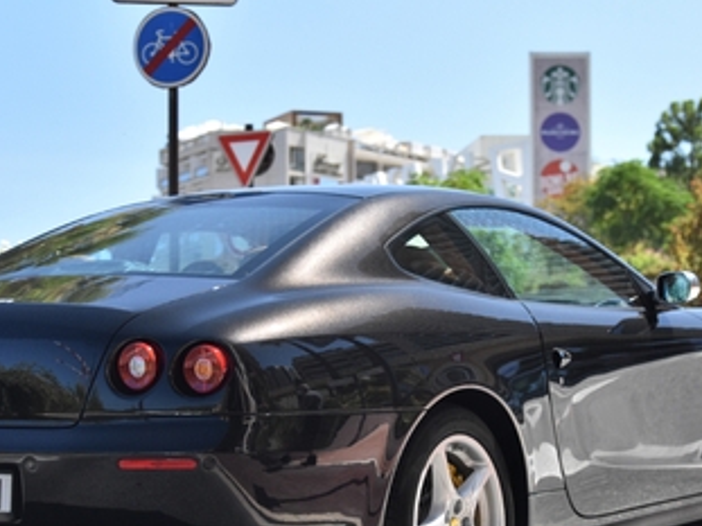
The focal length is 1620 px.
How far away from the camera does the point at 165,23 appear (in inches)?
432

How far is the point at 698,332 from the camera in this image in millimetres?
5954

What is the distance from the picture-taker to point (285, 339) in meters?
4.10

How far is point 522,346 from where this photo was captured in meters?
4.84

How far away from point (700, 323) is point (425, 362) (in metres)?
1.96

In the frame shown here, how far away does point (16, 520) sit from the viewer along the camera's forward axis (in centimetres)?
400

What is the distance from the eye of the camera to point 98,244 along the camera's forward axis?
4.96 m

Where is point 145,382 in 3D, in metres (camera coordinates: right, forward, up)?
(-0.50, 3.98, -0.29)

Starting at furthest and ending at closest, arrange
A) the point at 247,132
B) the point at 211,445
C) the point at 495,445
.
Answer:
the point at 247,132
the point at 495,445
the point at 211,445

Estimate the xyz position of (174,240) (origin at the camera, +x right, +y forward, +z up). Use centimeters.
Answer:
(-52, 481, 7)

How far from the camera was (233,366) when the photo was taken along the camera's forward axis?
3961 mm

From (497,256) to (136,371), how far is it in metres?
1.57

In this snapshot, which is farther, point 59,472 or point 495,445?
point 495,445

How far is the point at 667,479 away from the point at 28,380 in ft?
8.16

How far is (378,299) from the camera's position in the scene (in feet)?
14.6

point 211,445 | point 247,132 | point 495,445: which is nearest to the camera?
point 211,445

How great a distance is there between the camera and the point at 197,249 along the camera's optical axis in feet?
15.4

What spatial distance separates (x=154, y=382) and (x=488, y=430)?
113 cm

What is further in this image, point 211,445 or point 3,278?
point 3,278

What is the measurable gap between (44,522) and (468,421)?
1.25m

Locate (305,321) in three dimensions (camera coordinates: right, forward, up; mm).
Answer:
(-117, 4204, -152)

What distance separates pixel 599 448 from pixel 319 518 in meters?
1.44
